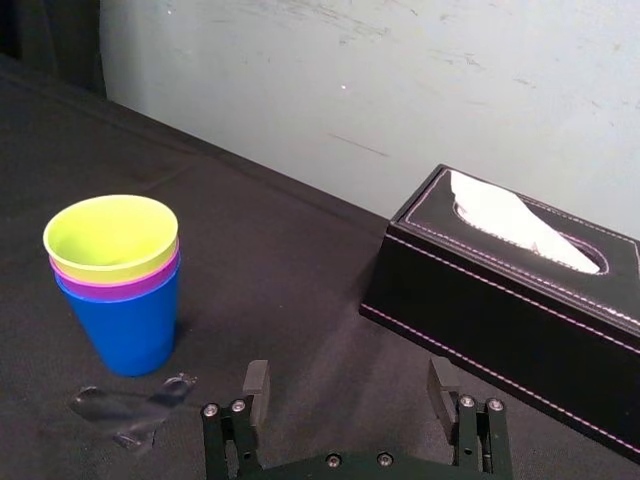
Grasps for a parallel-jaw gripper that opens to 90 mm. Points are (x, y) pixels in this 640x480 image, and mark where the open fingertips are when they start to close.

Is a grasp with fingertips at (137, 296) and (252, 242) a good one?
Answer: No

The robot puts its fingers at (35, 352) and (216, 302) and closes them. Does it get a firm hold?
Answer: No

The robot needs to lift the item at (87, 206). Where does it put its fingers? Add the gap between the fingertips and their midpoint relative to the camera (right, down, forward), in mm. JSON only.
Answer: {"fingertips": [[32, 284], [197, 252]], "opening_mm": 84, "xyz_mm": [-113, 12, 220]}

